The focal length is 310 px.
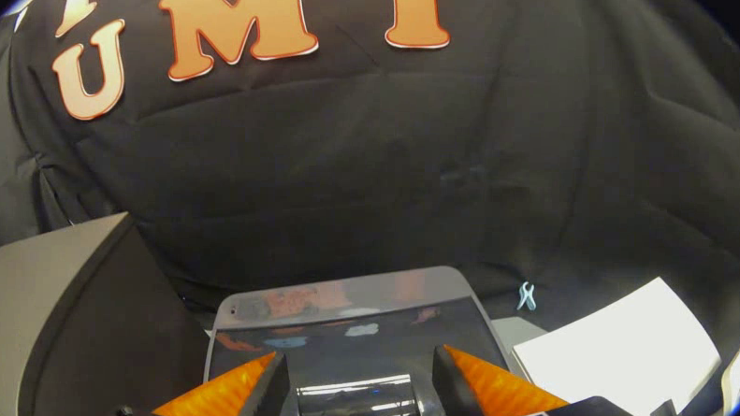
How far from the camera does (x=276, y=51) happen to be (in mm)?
627

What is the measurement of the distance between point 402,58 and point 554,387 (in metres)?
0.84

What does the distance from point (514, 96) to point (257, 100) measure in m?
0.68

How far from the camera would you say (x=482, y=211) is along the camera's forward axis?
93.2 centimetres

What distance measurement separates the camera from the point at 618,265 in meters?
0.84

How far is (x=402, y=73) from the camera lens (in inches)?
27.31

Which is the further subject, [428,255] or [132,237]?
[428,255]

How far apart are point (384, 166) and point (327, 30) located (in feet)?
1.44

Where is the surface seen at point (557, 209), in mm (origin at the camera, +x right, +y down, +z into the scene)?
(634, -9, 904)

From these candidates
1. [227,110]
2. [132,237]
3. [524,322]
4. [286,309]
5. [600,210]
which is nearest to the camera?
[132,237]

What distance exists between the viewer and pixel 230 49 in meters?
0.60

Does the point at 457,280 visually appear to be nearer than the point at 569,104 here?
Yes

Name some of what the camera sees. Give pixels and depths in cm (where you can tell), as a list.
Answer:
- grey box (31, 308)
- washing machine (358, 373)
- clip (525, 295): 113.9 cm
- white sheet (616, 351)

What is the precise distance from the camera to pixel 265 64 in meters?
0.64

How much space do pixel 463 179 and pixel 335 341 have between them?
662mm

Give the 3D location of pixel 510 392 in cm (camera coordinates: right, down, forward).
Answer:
(5.7, 8.1, 9.0)

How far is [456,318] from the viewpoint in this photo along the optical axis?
381mm

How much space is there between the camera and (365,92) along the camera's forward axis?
71.1 centimetres
